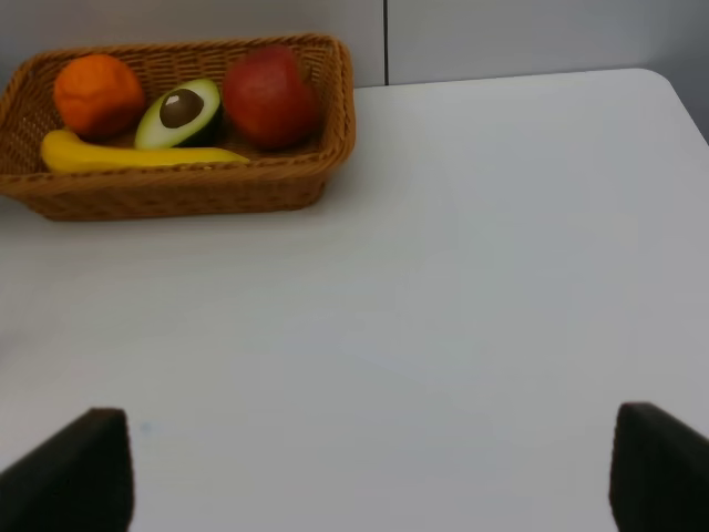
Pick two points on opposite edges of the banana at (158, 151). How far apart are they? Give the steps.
True size: about 15.7 cm
Edge pixels: (41, 151), (228, 151)
Size in pixels = 228 - 41 = 187 px
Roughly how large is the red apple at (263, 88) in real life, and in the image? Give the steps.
True size: about 7.8 cm
Edge pixels: (245, 57), (296, 142)
Size in pixels = sqrt((296 - 245)^2 + (142 - 57)^2) = 99 px
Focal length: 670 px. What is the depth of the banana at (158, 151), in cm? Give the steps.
Depth = focal length * true size / size in pixels = 670 * 15.7 / 187 = 56.3 cm
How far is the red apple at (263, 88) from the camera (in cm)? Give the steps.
Depth = focal length * true size / size in pixels = 670 * 7.8 / 99 = 52.8 cm
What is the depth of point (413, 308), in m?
0.468
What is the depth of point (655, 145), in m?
0.579
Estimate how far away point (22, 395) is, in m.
0.435
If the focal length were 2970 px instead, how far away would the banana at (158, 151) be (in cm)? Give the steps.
Depth = focal length * true size / size in pixels = 2970 * 15.7 / 187 = 249.4 cm
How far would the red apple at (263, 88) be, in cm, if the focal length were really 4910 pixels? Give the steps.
Depth = focal length * true size / size in pixels = 4910 * 7.8 / 99 = 386.8 cm
